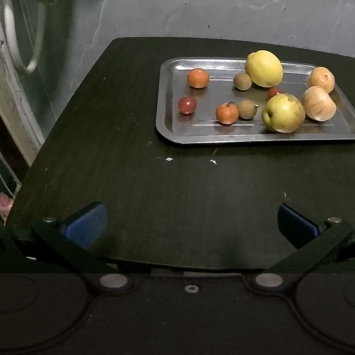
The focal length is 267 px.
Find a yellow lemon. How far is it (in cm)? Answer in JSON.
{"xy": [263, 68], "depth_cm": 37.1}
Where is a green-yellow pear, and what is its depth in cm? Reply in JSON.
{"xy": [283, 113], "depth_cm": 29.7}
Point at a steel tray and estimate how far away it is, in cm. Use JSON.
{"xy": [345, 133], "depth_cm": 33.6}
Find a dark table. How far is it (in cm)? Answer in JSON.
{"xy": [125, 180], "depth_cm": 27.6}
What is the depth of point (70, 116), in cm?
34.7
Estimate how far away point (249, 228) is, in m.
0.240
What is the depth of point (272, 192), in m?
0.269
